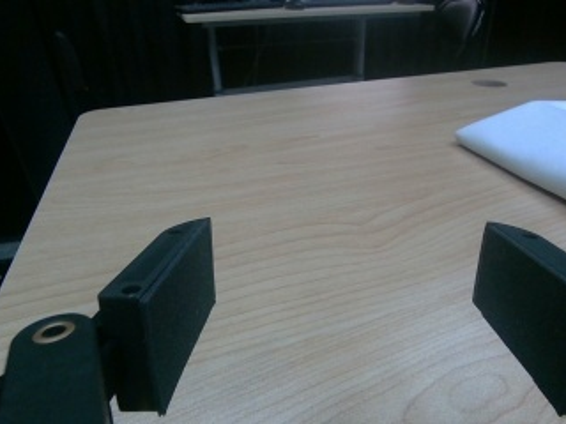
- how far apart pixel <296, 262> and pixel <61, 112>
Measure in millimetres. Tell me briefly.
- ~1375 mm
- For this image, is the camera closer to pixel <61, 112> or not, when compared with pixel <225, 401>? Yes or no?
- no
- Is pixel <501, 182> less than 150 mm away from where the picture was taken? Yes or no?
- no
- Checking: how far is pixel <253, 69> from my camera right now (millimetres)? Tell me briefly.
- 1968 mm.
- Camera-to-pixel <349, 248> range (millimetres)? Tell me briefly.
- 219 mm.
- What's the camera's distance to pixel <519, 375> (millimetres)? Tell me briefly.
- Estimated at 143 mm.
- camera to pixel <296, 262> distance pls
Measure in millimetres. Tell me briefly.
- 211 mm.
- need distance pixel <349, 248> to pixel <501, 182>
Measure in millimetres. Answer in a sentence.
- They're about 146 mm apart.
